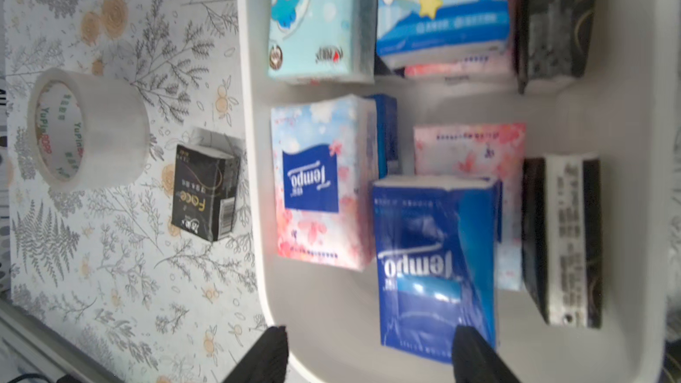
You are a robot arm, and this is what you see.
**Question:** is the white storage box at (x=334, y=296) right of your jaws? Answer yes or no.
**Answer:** No

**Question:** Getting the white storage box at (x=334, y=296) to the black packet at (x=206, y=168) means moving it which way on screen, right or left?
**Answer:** left

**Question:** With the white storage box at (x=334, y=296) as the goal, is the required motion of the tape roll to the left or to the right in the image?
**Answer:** right

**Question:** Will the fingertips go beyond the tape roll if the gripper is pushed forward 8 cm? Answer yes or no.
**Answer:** No

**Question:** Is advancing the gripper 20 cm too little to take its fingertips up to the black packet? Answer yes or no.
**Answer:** No

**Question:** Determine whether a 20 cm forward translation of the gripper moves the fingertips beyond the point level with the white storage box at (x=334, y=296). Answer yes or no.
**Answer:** Yes

